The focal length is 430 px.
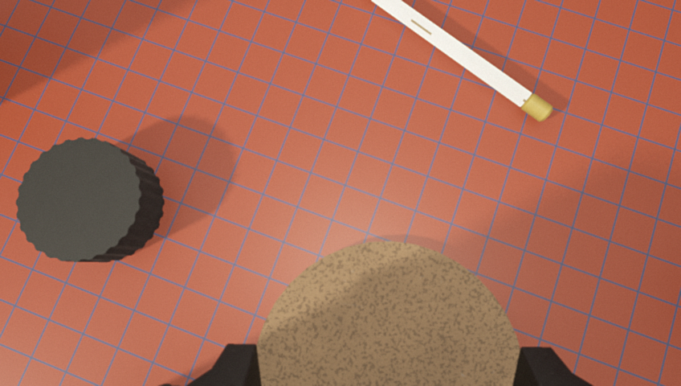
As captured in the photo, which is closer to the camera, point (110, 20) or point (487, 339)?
point (487, 339)

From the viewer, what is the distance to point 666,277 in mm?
166

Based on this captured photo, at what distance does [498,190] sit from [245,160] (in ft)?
0.34

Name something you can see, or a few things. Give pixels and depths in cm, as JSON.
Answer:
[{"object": "coaster", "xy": [387, 323], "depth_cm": 16.1}, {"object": "cap", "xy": [89, 202], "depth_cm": 15.5}, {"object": "pencil", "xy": [468, 59], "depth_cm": 17.5}]

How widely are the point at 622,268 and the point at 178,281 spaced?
0.569ft

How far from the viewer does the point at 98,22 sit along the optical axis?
18.9 centimetres

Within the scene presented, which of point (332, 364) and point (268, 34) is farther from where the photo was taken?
point (268, 34)

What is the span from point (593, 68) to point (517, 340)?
0.381ft

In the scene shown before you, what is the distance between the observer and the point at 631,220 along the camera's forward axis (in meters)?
0.17

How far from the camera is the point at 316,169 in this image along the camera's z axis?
0.18 metres

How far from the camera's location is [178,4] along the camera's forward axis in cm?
18.9

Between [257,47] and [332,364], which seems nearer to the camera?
[332,364]

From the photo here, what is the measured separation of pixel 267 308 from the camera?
0.548 ft

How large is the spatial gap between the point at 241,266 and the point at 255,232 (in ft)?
0.05

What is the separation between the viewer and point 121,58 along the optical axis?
18.6 cm

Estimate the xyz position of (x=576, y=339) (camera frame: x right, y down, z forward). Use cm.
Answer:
(8.9, 5.6, 16.3)

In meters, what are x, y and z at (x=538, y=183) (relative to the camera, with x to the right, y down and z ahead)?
(0.080, -0.004, 0.173)

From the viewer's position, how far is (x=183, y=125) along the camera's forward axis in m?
0.18
